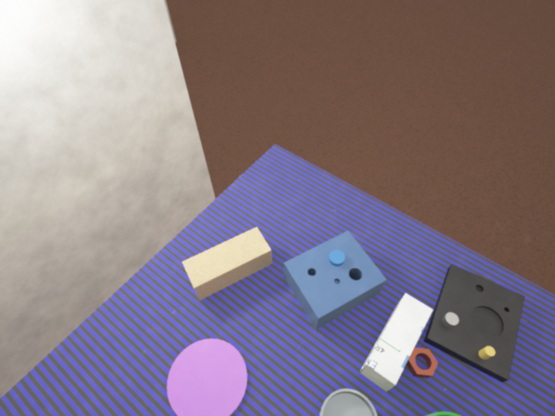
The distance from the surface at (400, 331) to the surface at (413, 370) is 5.5 cm.
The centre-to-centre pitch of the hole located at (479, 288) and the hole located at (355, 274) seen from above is 18.2 cm.
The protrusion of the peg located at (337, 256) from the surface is 0.8 cm.
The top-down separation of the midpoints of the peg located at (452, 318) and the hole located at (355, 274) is 13.7 cm.
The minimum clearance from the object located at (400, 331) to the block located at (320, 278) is 2.9 cm.
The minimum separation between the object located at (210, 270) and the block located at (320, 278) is 2.9 cm.
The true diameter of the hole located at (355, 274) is 1.9 cm.
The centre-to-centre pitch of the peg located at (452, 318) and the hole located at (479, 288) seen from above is 7.4 cm.
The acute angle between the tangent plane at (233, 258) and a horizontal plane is 0 degrees.
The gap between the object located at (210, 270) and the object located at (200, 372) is 5.9 cm.
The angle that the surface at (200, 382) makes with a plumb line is 90 degrees.
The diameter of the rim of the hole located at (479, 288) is 1.1 cm.
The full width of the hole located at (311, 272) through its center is 1.2 cm.
